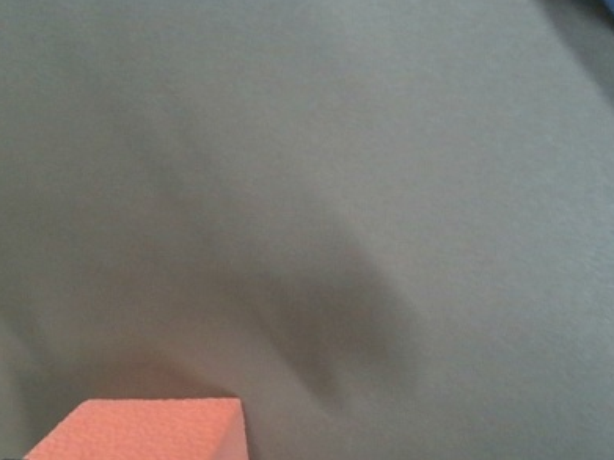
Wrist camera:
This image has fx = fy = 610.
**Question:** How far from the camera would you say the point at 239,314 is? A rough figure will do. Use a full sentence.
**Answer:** Relative to the camera, the point at 239,314 sits at a depth of 19 centimetres.

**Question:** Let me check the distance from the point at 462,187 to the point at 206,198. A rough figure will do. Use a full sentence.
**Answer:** The segment joining the point at 462,187 and the point at 206,198 has a length of 8 centimetres.

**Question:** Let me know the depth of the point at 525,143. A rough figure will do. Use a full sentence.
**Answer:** Measured from the camera, the point at 525,143 is 17 centimetres away.

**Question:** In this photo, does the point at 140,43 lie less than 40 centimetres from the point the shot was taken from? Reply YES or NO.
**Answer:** YES.

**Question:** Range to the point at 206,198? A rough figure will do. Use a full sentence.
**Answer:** Relative to the camera, the point at 206,198 sits at a depth of 19 centimetres.

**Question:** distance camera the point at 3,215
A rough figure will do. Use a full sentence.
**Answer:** From the look of it, the point at 3,215 is 20 centimetres from the camera.

